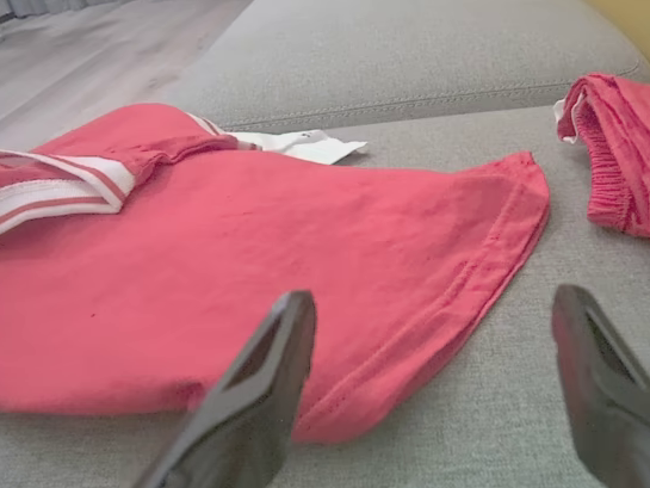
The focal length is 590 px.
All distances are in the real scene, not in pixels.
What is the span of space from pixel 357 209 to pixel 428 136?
13.5cm

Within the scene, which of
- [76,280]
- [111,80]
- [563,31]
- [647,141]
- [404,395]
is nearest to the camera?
[404,395]

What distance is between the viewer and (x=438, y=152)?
351mm

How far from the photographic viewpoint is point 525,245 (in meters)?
0.243

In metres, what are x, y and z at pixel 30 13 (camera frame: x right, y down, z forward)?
(-1.765, -1.396, 3.905)

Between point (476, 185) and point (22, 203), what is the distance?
206mm

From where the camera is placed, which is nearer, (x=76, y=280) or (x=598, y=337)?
(x=598, y=337)

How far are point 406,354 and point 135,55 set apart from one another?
8.360 feet

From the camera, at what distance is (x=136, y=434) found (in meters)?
0.206

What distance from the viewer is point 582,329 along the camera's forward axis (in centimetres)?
8.7

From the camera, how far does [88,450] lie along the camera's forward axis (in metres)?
0.206

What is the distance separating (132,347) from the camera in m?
0.205

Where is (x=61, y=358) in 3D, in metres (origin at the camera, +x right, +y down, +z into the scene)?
(-0.090, 0.040, 0.220)

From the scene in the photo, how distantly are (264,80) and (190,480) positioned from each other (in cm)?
60.2

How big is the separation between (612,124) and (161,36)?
2.726 metres

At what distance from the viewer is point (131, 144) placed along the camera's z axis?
1.032ft

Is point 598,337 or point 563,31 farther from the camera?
point 563,31

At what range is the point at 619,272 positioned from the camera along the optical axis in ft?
0.731

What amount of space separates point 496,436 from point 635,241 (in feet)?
0.388

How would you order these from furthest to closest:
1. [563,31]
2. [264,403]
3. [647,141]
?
[563,31], [647,141], [264,403]

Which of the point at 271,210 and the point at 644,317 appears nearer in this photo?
the point at 644,317

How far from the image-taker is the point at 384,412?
6.88 inches

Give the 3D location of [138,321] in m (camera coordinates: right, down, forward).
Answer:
(-0.064, 0.028, 0.220)
